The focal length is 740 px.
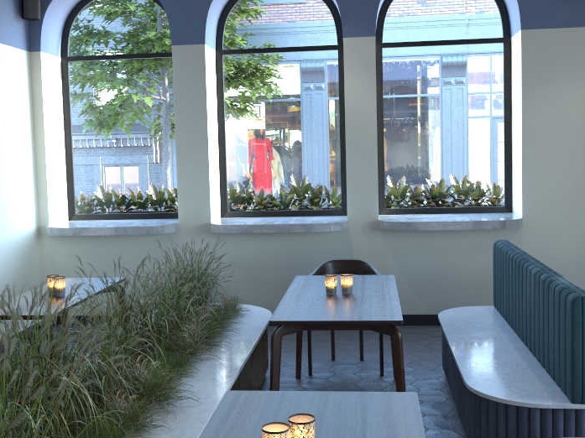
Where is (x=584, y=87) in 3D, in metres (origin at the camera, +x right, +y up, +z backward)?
(2.60, 1.17, -6.64)

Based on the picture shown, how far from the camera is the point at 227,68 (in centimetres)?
745

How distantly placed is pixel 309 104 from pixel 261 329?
3106 millimetres

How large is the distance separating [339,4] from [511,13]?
1630 mm

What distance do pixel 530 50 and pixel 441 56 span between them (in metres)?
0.89

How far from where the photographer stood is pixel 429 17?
7203 mm

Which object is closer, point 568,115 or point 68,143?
point 568,115

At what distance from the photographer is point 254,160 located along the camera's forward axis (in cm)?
751

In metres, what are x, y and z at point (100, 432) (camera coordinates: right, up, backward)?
(-0.73, -0.81, -2.83)

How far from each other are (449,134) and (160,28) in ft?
10.1

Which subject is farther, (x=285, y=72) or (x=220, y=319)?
(x=285, y=72)

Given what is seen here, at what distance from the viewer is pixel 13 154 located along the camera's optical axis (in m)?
6.79

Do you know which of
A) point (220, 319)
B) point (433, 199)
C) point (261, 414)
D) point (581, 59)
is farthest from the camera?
point (433, 199)

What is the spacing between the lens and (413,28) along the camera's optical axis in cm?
723

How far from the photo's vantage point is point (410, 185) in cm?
736

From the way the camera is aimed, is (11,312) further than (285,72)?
No

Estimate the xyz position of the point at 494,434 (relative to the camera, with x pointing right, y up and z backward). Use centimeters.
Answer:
(98, -104, -361)

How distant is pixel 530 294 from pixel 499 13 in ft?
12.5

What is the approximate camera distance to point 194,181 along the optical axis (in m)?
7.08

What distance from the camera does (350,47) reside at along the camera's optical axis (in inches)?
268

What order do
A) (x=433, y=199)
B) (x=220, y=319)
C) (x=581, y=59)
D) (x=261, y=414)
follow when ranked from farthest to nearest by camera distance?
(x=433, y=199) → (x=581, y=59) → (x=220, y=319) → (x=261, y=414)

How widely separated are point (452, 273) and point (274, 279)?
1.66 m

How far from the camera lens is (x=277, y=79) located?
7.41 metres
